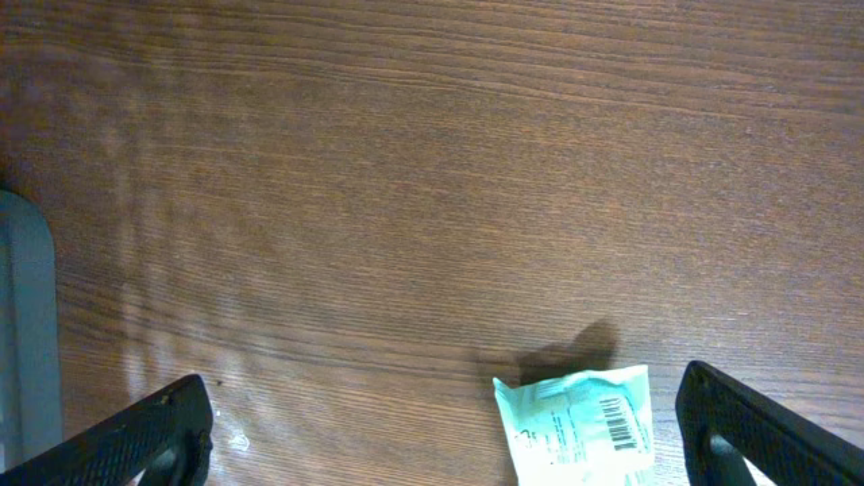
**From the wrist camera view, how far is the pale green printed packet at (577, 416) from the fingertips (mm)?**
149 mm

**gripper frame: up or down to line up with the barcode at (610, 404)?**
down

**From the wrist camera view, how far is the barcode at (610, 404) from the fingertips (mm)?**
158 mm

